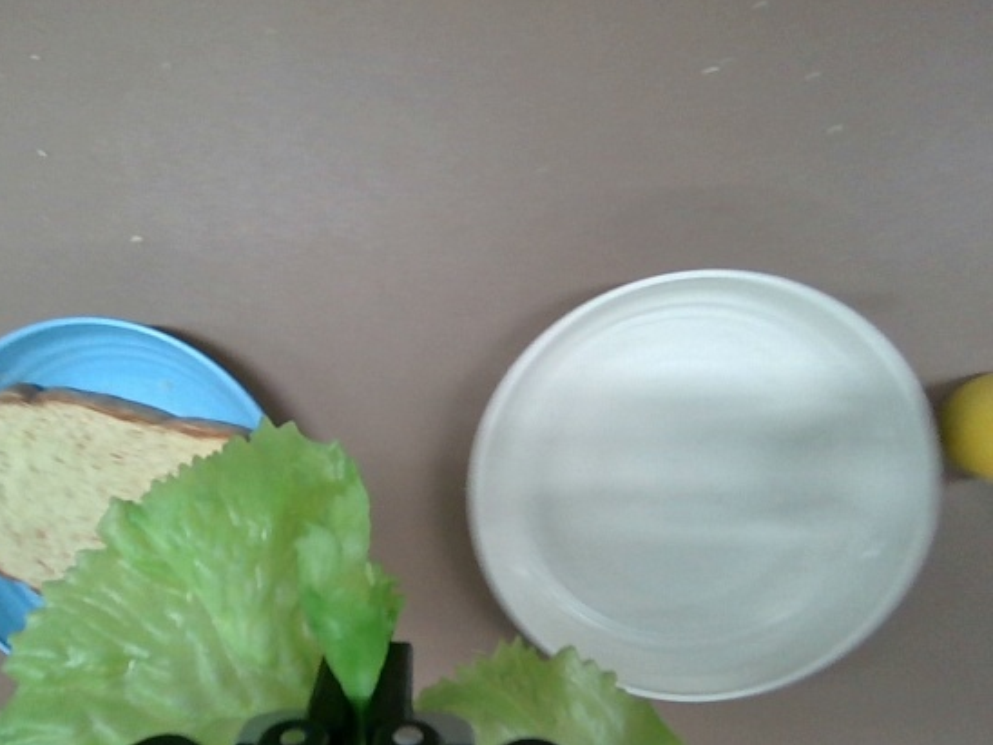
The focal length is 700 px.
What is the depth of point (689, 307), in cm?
30.5
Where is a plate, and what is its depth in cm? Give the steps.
Position in the image: (705, 463)
Edges: (470, 484), (939, 484)
Apparent size = 939 - 470 = 469 px
Physical size ≈ 20.0 cm
Depth = focal length · physical size / apparent size = 700 · 20.0 / 469 = 29.9 cm
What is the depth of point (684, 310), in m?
0.306
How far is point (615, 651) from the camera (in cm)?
33.8
